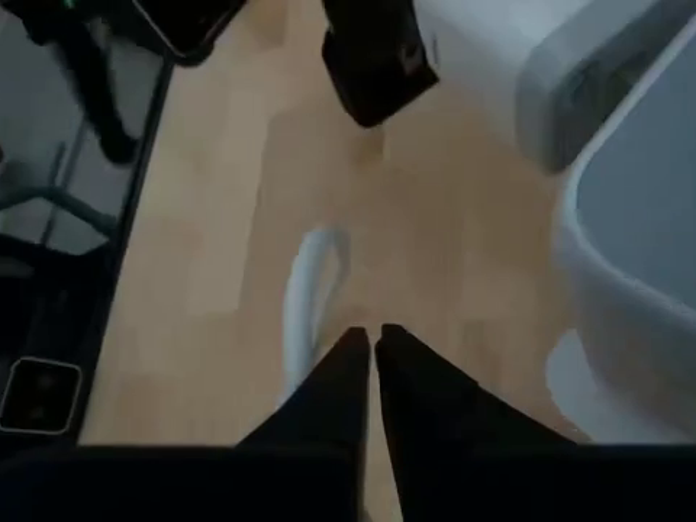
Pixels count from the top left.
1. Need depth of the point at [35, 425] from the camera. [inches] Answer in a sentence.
The z-distance from the camera to the point at [35, 425] is 10.9 inches.
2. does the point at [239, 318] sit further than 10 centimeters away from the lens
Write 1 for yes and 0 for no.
1
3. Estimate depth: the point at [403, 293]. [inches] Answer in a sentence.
In this image, the depth of the point at [403, 293] is roughly 8.7 inches.
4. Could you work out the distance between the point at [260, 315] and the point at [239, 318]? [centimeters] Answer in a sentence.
The actual distance between the point at [260, 315] and the point at [239, 318] is close to 1.4 centimeters.
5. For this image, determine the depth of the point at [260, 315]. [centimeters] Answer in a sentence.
The distance between the lens and the point at [260, 315] is 25.7 centimeters.
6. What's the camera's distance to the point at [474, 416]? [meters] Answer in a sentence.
Measured from the camera, the point at [474, 416] is 0.063 meters away.
